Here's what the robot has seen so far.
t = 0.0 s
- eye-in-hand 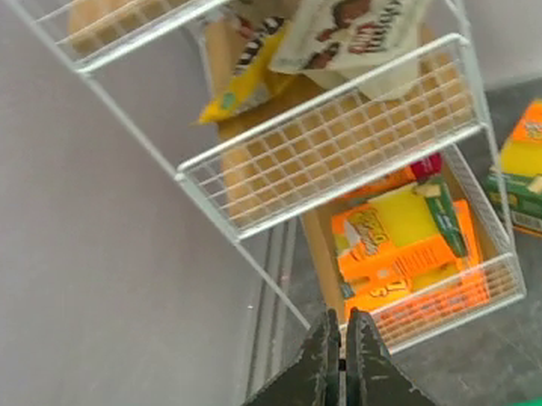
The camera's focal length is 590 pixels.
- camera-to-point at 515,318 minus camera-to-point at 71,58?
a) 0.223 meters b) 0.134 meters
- a) 0.223 meters
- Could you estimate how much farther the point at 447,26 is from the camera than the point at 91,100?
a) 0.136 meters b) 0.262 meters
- a) 0.136 meters
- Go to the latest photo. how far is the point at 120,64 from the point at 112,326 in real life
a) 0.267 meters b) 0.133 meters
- a) 0.267 meters
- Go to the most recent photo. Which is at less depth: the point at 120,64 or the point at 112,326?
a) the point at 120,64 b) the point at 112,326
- b) the point at 112,326
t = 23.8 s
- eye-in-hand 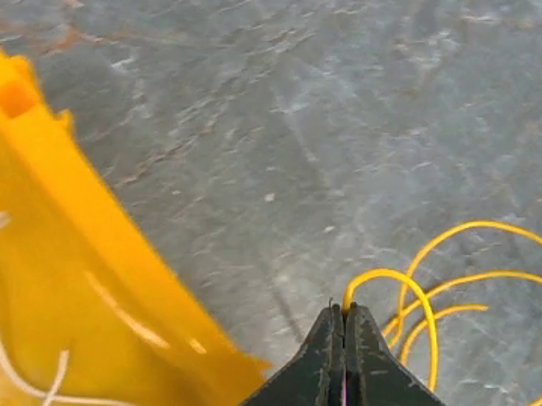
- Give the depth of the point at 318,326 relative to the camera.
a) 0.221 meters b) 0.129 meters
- b) 0.129 meters
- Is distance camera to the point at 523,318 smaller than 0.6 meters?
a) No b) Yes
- b) Yes
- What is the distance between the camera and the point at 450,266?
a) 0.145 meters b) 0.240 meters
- b) 0.240 meters
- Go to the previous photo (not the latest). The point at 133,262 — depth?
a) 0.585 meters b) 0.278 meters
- a) 0.585 meters
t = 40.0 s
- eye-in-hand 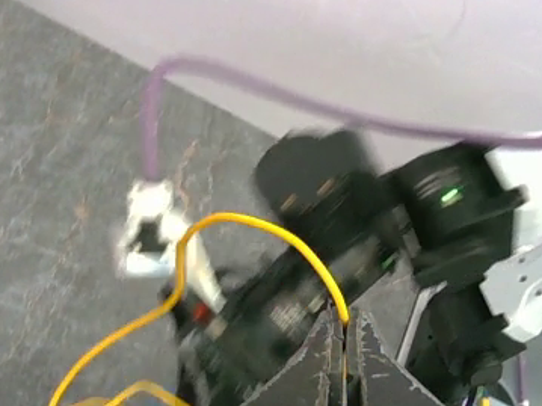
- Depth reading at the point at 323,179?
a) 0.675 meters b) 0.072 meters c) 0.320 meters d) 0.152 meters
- c) 0.320 meters
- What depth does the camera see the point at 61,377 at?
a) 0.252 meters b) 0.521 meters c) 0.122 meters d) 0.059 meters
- b) 0.521 meters
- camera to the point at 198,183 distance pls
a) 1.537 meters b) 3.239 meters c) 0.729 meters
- c) 0.729 meters
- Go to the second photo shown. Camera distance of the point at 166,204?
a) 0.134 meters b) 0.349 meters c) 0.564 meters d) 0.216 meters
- d) 0.216 meters
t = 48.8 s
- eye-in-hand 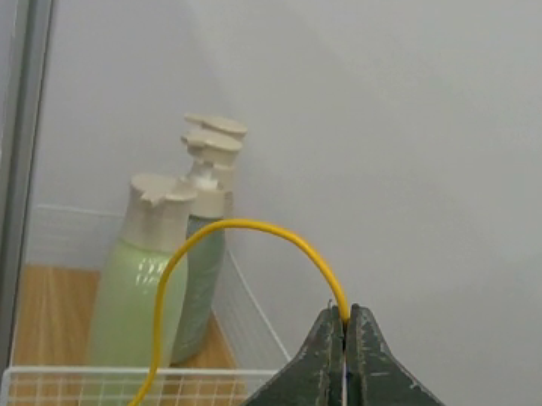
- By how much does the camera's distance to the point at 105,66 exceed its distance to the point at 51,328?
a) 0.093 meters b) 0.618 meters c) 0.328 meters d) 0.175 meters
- d) 0.175 meters
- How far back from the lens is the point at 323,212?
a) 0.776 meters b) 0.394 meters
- a) 0.776 meters
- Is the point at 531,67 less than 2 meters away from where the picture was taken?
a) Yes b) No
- a) Yes
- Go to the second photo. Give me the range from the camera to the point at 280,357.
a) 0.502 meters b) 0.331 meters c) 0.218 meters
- c) 0.218 meters
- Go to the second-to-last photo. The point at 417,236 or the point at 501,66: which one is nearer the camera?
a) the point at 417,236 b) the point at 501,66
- a) the point at 417,236
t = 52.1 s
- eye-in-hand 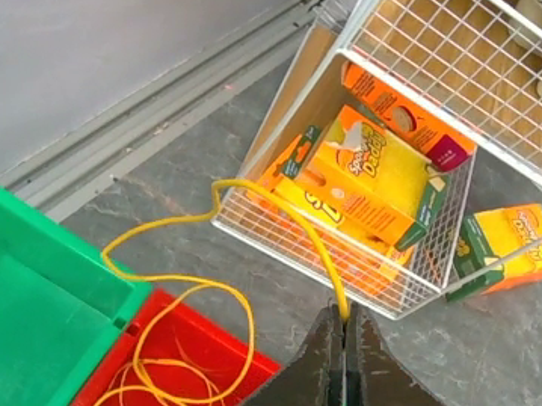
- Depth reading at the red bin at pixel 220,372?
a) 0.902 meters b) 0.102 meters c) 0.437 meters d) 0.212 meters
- c) 0.437 meters
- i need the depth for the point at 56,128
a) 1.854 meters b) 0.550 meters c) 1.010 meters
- b) 0.550 meters
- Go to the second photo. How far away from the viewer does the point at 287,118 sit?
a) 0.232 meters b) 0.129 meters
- a) 0.232 meters
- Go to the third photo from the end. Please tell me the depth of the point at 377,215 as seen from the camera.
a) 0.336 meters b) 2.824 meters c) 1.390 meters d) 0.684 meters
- a) 0.336 meters
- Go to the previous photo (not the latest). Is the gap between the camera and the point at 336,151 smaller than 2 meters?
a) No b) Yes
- b) Yes
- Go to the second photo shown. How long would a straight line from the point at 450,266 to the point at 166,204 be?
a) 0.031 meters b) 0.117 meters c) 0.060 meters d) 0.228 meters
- b) 0.117 meters
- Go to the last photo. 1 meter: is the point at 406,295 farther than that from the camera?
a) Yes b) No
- b) No
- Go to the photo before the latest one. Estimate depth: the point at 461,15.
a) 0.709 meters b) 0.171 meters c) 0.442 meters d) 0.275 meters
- a) 0.709 meters
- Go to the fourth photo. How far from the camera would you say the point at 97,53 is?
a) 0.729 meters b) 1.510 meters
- a) 0.729 meters
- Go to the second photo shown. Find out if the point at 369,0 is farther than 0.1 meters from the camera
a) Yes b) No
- a) Yes
